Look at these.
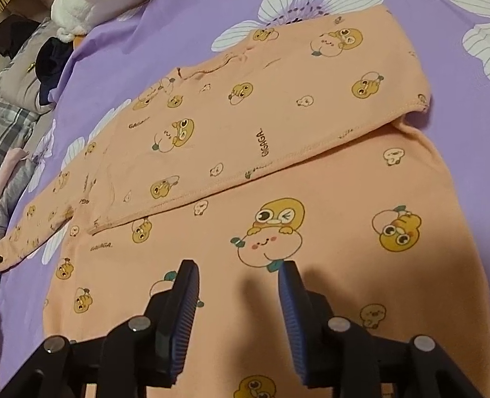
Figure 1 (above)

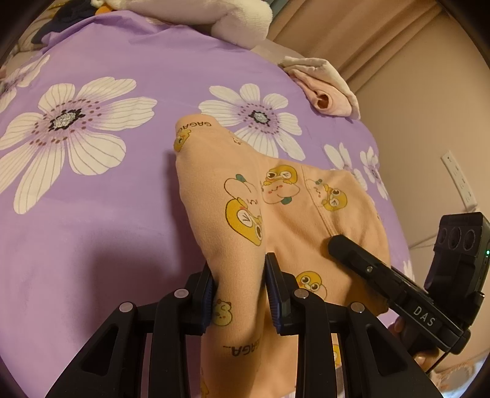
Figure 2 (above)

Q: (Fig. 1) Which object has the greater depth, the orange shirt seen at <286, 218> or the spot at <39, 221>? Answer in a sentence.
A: The spot at <39, 221> is deeper.
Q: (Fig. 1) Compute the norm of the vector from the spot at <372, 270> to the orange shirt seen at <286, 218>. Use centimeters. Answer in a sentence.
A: My estimate is 6 centimeters.
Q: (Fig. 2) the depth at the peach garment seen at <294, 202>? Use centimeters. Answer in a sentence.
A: It's 17 centimeters away.
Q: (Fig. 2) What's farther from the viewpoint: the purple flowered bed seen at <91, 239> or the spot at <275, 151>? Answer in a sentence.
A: The farther one is the spot at <275, 151>.
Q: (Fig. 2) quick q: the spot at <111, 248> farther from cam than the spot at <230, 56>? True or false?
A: False
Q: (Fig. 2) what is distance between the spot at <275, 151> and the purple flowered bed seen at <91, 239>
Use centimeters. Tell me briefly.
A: Around 29 centimeters, point to point.
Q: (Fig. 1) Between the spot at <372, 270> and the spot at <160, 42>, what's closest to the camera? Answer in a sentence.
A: The spot at <372, 270> is the nearer one.
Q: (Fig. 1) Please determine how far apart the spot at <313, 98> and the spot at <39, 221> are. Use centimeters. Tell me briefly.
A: Close to 42 centimeters.
